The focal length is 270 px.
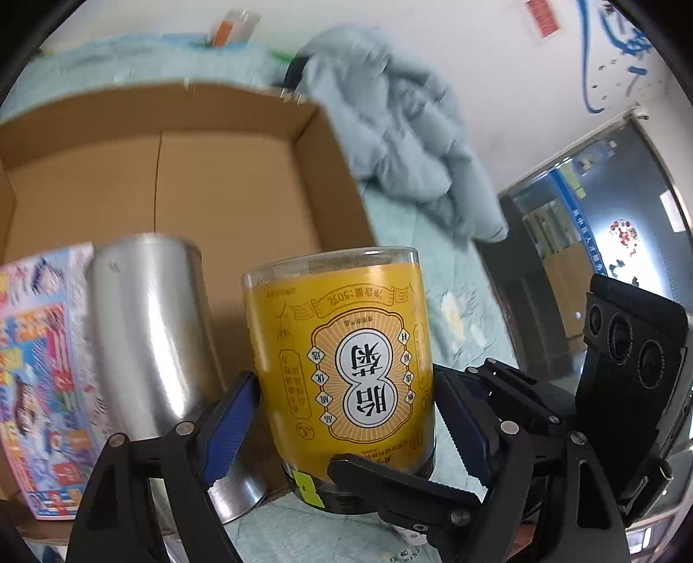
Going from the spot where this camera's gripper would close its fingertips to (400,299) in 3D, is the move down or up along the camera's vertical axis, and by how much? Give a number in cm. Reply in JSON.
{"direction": "up", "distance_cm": 3.5}

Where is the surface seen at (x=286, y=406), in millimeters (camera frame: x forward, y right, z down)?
(99, -24, 42)

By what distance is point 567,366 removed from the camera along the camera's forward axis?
1706 mm

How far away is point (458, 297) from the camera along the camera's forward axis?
1.426ft

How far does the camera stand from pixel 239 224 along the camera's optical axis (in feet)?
0.776

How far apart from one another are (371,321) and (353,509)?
0.081 meters

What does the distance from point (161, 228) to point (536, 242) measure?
2492 mm

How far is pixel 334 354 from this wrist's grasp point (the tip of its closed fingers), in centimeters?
4.0

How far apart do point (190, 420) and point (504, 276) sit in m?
2.546

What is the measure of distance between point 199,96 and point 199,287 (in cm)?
21.7

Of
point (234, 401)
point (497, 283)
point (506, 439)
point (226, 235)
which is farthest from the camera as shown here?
point (497, 283)

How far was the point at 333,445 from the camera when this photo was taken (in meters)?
0.093

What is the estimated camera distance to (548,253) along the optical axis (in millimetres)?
1778

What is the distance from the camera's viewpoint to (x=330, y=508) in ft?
0.304

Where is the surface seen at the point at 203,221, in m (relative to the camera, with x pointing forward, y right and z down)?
(0.216, -0.132, -0.073)

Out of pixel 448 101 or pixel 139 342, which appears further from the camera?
pixel 448 101

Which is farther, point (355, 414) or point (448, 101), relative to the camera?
point (448, 101)

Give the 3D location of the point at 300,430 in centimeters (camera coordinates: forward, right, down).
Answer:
(9.7, -1.8, 5.2)

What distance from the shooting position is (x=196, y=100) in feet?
0.611

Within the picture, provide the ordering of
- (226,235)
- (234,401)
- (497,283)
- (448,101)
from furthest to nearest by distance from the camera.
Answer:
(497,283), (448,101), (226,235), (234,401)

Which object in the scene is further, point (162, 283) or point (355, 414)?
point (162, 283)

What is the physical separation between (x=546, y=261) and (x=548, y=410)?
2.351m

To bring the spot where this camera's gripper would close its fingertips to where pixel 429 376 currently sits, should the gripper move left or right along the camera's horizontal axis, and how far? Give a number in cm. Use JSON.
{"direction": "right", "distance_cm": 3.7}

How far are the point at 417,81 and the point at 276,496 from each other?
512 millimetres

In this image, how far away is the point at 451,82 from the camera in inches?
28.10

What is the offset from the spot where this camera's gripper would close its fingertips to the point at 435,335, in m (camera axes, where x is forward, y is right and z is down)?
(0.221, 0.124, 0.014)

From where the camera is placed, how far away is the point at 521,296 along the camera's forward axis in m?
2.030
